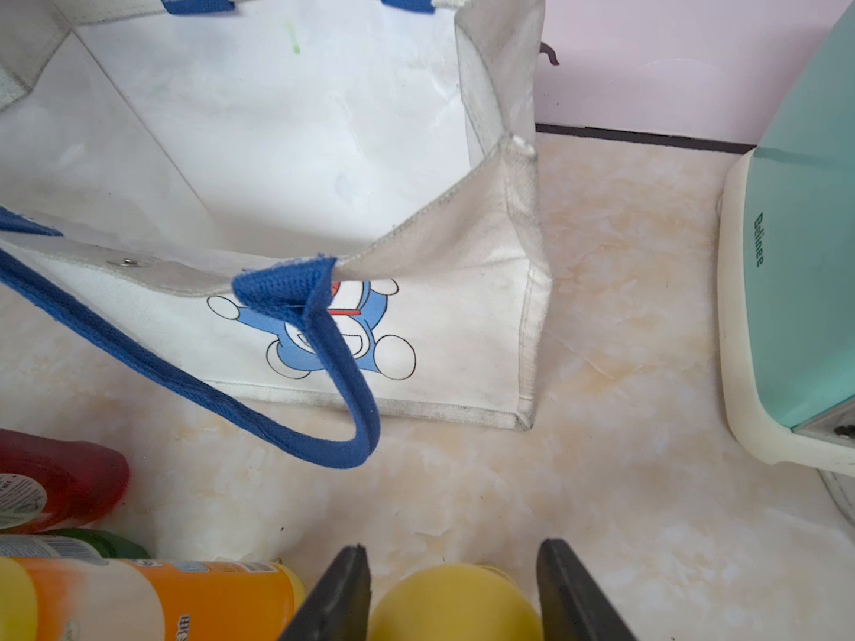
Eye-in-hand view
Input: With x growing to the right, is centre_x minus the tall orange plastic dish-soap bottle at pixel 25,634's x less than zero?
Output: no
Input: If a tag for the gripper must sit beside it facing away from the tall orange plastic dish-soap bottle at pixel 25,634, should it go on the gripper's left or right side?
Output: right
